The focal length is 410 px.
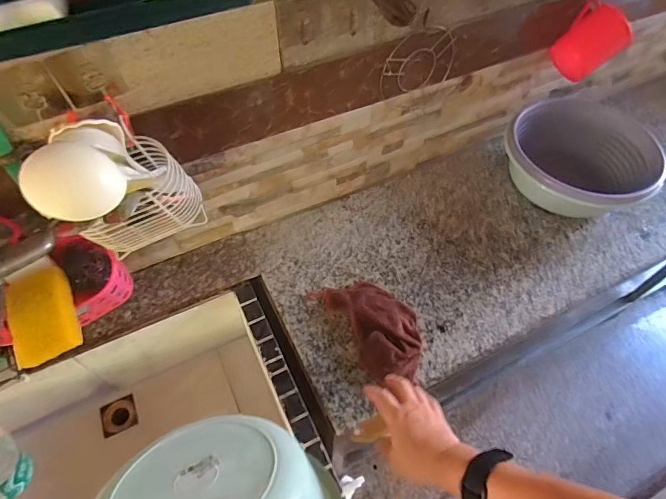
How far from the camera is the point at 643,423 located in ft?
4.686

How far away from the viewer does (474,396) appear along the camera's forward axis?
139.9cm

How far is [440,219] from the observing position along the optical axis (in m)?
0.869

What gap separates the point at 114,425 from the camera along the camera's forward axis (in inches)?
32.06

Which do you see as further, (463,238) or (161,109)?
(463,238)

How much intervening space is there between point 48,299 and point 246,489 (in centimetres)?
38.1

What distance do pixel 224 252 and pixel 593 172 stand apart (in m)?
0.831

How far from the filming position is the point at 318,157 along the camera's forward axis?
766 mm

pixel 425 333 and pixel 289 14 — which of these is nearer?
pixel 289 14

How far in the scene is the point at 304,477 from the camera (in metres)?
0.460

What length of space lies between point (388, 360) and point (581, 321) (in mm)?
1235

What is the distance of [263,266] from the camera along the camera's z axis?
780 millimetres

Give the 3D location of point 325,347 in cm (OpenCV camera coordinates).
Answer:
(-1.2, 16.8, 69.4)

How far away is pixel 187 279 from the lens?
756mm

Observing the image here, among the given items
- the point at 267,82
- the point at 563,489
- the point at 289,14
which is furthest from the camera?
the point at 267,82

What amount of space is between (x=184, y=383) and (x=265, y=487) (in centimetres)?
50.3

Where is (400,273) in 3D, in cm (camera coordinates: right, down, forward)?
(13.0, 4.6, 78.5)

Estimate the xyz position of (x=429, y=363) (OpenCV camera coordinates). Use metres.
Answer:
(0.162, 0.191, 0.683)

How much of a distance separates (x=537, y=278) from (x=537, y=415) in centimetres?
84.6

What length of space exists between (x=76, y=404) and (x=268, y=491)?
581 mm

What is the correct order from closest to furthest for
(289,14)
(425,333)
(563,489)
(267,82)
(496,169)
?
(563,489) < (289,14) < (267,82) < (425,333) < (496,169)

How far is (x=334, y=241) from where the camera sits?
0.827 m
